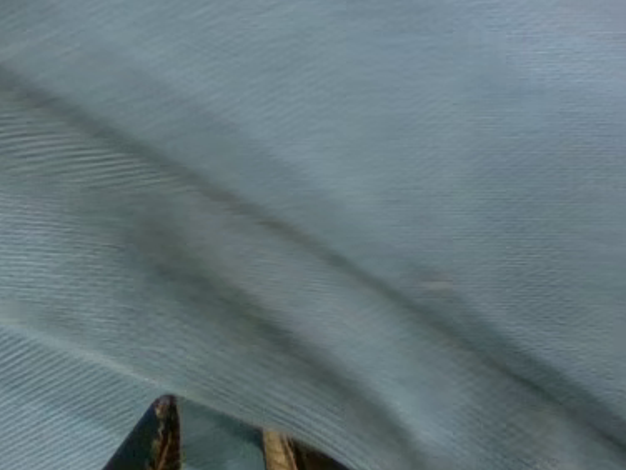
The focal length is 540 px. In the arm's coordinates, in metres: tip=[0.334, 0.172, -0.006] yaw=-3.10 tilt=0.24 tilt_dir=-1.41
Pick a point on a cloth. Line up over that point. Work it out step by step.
Cloth: at (323, 177)
Where the gripper would land: (234, 412)
Gap right in the picture ≈ 0.015 m
Gap up in the picture ≈ 0.043 m
Picture right, in the arm's axes = (cos(yaw), sin(yaw)) = (cos(-3.10), sin(-3.10)) = (-0.999, -0.042)
Picture up, in the arm's axes = (-sin(yaw), cos(yaw)) = (0.042, -0.999)
Move = gap right · picture right + gap up · picture up = 0.015 · (-0.999, -0.042) + 0.043 · (0.042, -0.999) = (-0.013, -0.044) m
New position = tip + move = (0.334, 0.172) + (-0.013, -0.044) = (0.321, 0.128) m
Distance to move = √((-0.013)² + (-0.044)²) = 0.046 m
Lined up before moving (within 0.02 m)? 0.046 ≥ 0.02, so no
